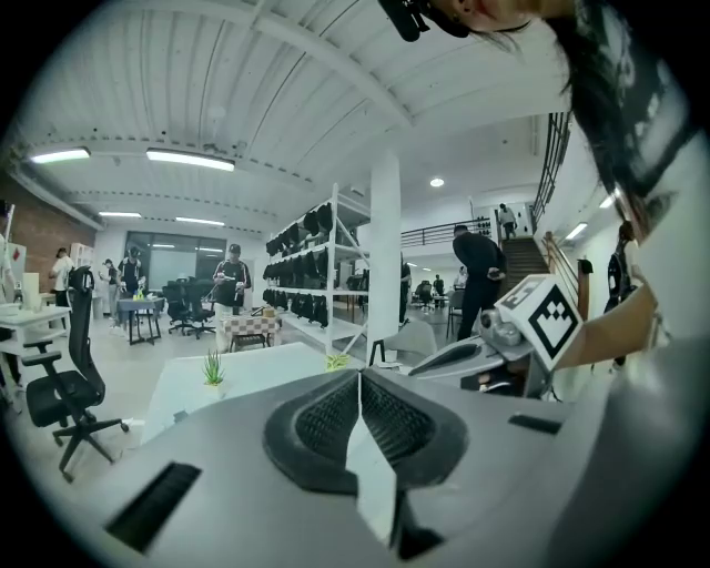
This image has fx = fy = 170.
Question: What is the distance between the spot at [340, 324] and the spot at [417, 346], measured point to point? (Unit: feet)
Answer: 3.2 feet

Question: Work out how far the spot at [373, 255] is from the camera's viewpoint. (Unit: feet)
Answer: 5.4 feet

Question: Work out whether the spot at [340, 324] or the spot at [290, 198] is the more distant one.
Answer: the spot at [290, 198]

Question: Depth estimate for the spot at [291, 172], please. (Unit: feet)
Answer: 7.7 feet

